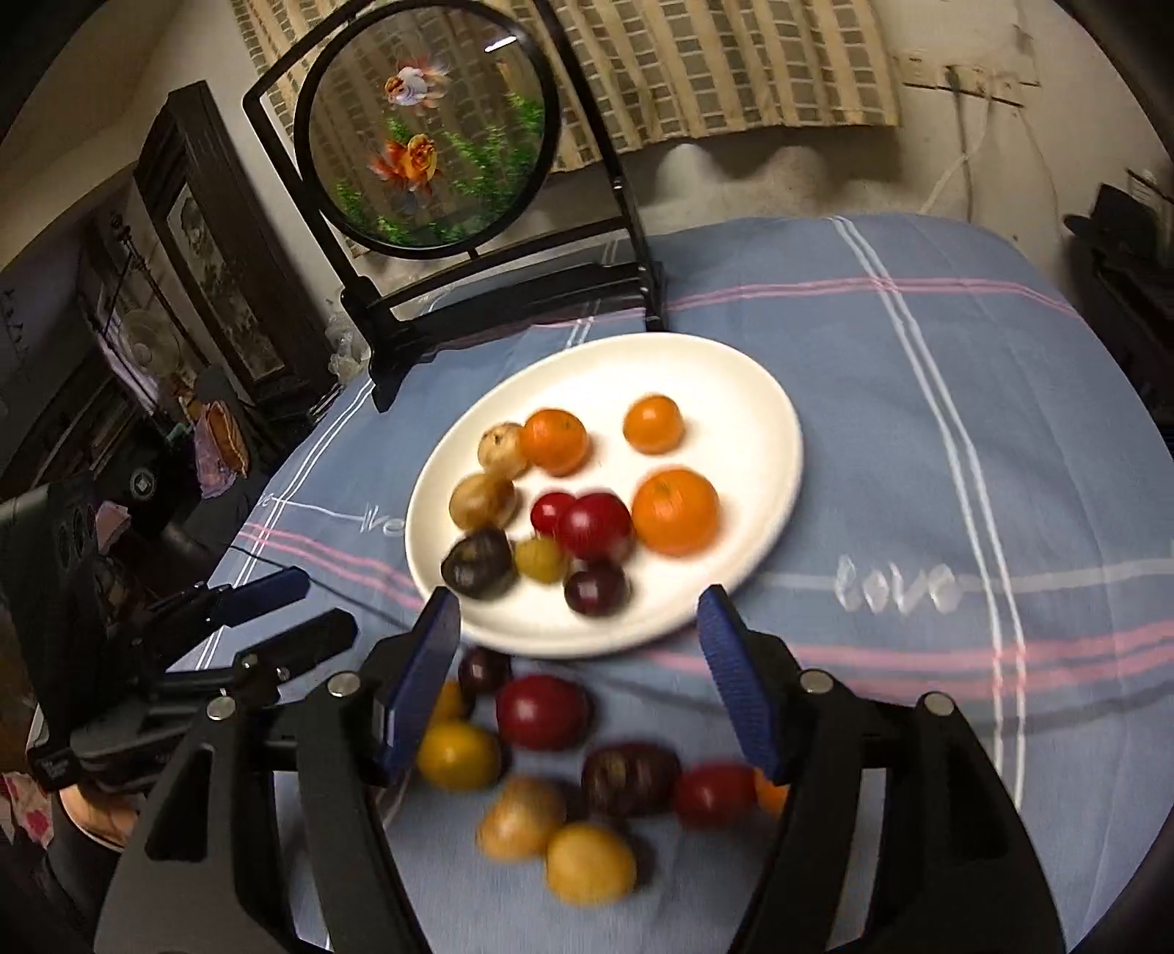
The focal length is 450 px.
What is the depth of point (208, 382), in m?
1.47
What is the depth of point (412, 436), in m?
0.42
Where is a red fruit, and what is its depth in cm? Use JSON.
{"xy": [592, 525], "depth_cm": 22.1}
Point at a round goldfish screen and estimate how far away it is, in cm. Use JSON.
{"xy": [428, 145], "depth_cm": 33.3}
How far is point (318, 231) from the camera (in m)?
0.41
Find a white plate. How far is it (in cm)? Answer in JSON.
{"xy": [698, 380], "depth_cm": 30.5}
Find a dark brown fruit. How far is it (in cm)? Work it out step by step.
Pixel: (479, 564)
Edges: (464, 537), (494, 598)
Apparent size = sqrt((494 - 464)**2 + (598 - 537)**2) = 68 px
Real size ~ 4.0 cm
Depth = focal length * real size / apparent size = 450 * 4.0 / 68 = 26.5 cm
